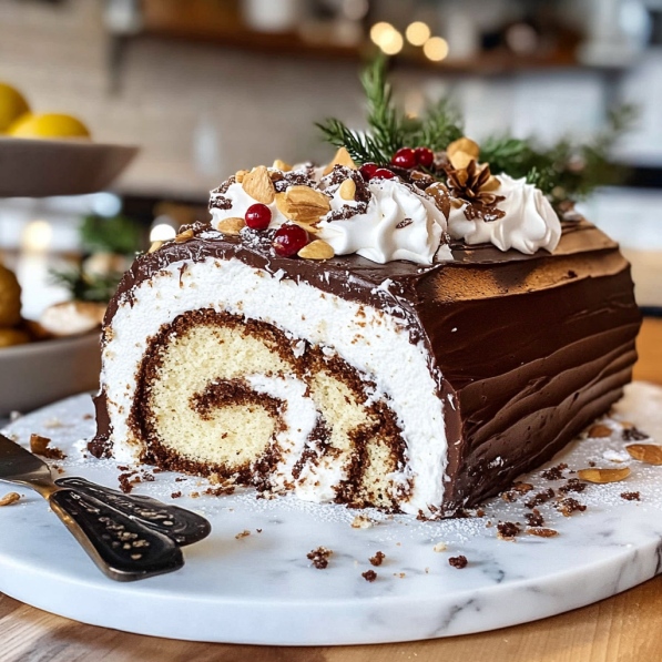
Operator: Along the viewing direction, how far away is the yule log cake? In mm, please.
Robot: 409
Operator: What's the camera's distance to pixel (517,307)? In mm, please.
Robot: 435
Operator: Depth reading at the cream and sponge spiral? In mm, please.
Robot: 440
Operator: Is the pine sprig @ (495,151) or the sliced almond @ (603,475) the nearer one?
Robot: sliced almond
